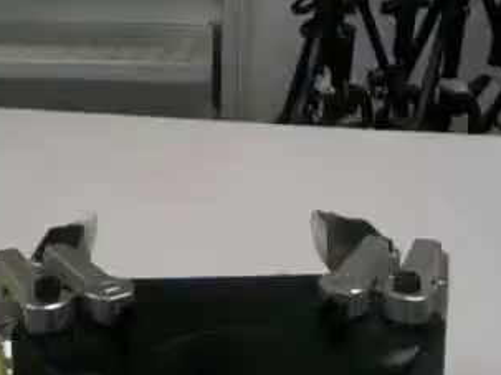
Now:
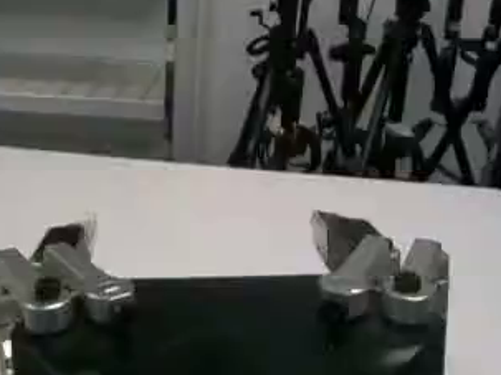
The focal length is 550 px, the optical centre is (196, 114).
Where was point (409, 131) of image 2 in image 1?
[464, 87]
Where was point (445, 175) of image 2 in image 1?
out of view
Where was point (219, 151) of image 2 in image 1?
[266, 112]
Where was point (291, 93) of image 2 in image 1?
[342, 51]
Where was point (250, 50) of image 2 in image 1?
[296, 9]
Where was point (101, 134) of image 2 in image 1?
[147, 100]
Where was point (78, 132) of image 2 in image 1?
[123, 99]
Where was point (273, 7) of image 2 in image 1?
out of view
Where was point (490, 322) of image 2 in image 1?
out of view
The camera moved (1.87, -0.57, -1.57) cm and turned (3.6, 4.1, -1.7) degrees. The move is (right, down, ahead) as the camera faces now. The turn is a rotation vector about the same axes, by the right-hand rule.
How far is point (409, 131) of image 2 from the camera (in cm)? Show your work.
In image 1: (464, 87)
Lens distortion: small
Corrected for the turn = (464, 87) rotated by (-3.6, -4.1, 1.7) degrees = (417, 129)
Parallax in x = 417 - 409 = 8 px, too small to triangulate
Depth by eye: about 131.3 cm
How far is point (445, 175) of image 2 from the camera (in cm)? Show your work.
In image 1: out of view, so can't triangulate
Depth by eye: about 144.8 cm
